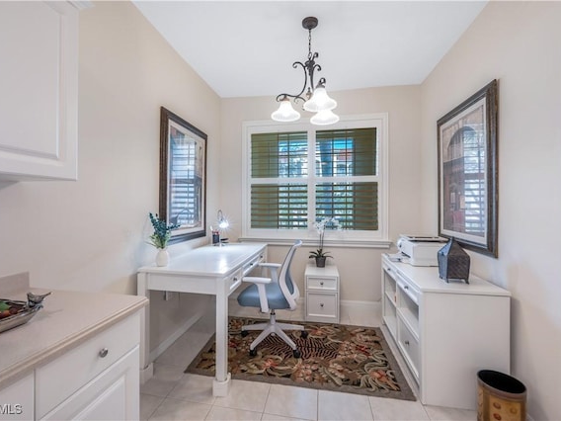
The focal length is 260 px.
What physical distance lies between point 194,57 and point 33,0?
1770mm

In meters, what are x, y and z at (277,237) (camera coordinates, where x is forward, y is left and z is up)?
(3.41, 0.06, -0.36)

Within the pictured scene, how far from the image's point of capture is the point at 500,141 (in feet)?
5.97

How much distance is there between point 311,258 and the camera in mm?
3329

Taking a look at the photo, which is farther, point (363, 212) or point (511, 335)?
point (363, 212)

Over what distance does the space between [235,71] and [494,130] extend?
7.72 feet

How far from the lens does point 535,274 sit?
1518mm

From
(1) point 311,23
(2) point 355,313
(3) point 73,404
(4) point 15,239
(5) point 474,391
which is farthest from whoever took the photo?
(2) point 355,313

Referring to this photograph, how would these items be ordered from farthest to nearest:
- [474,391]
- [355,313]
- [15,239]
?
[355,313], [474,391], [15,239]

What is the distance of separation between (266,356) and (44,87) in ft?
7.35

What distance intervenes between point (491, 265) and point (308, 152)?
2.18m

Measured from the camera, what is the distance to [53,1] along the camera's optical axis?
0.95 meters

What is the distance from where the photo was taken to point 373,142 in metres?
3.26

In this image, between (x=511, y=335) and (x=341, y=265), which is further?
(x=341, y=265)

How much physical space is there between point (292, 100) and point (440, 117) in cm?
164

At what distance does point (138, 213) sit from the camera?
74.3 inches

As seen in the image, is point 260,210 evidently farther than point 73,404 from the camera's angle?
Yes

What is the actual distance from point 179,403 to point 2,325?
50.3 inches

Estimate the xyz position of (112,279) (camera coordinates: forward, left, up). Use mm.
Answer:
(1616, 1077, -438)

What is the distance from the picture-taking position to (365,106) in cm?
323

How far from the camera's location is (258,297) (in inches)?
87.9

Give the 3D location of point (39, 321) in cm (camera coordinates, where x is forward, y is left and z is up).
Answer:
(85, 83, -38)

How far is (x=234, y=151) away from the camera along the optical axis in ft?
11.4
